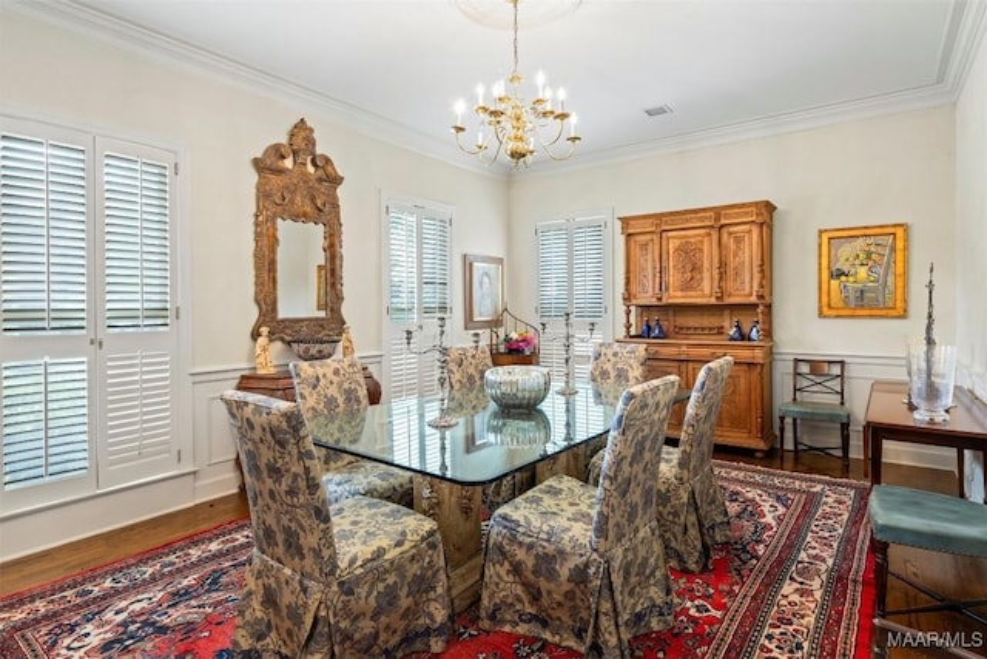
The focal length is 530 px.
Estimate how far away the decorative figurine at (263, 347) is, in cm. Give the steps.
Edge pixels: (261, 326), (268, 373)
Actual span ≈ 34.3 cm
Apparent span = √((268 - 261)² + (373 - 326)²) = 48 px
Distance from the camera = focal length × actual span / apparent span = 530 × 34.3 / 48 = 378.7 cm
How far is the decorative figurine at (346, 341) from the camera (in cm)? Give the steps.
Edge pixels: (344, 325), (349, 358)
Actual span ≈ 28.4 cm
Apparent span = √((349 - 344)² + (358 - 325)²) = 33 px
Distance from the camera = focal length × actual span / apparent span = 530 × 28.4 / 33 = 456.1 cm
